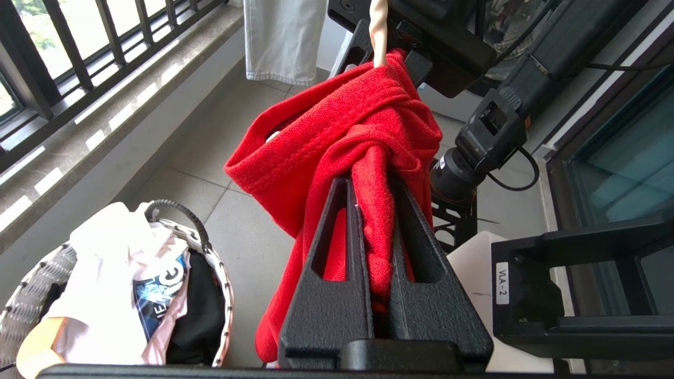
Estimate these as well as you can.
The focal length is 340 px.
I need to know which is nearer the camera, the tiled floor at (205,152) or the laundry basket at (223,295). laundry basket
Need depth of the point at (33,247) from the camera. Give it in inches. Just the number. 29.4
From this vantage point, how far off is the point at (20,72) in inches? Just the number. 27.6
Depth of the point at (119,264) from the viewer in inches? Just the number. 24.5
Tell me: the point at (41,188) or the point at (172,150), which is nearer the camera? point at (41,188)
